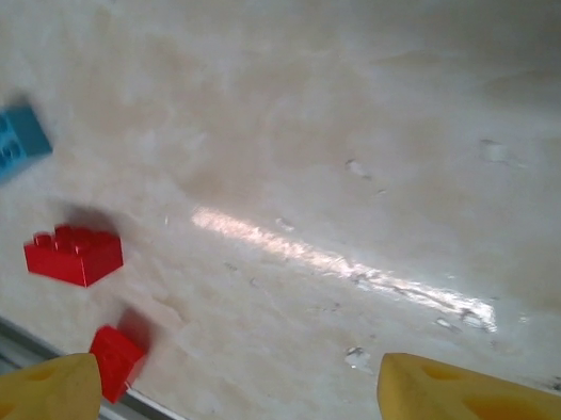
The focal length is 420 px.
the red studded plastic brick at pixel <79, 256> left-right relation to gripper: Left
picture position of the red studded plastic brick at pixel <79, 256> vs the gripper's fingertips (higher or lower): Higher
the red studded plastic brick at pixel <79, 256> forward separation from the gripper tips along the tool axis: 13.0 centimeters
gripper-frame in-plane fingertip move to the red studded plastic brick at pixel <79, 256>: 8.7 centimeters to the left, then 4.9 centimeters down
